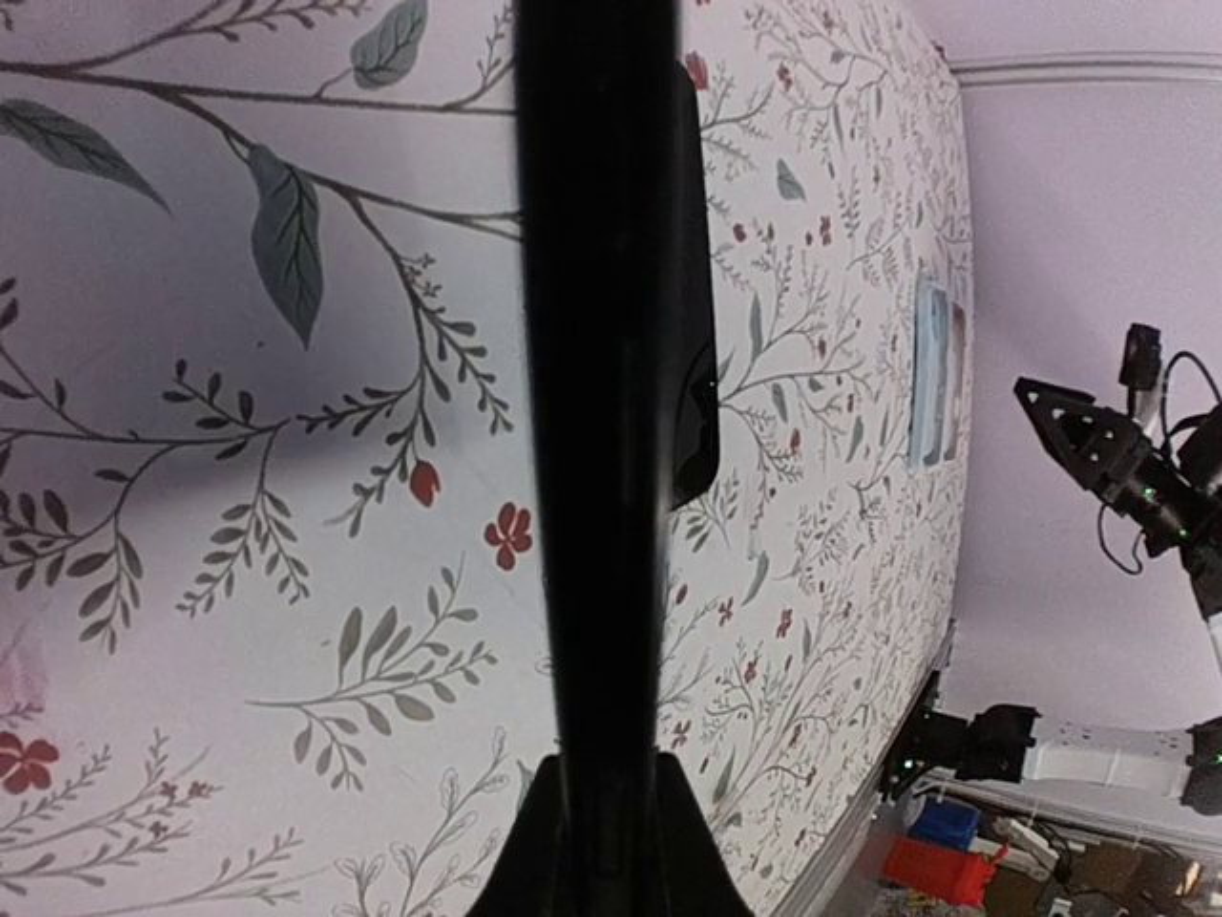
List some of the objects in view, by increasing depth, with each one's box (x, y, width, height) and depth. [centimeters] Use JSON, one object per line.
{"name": "red box", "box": [884, 837, 113, 70], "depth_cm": 73.8}
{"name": "blue box", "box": [909, 799, 72, 53], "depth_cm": 84.1}

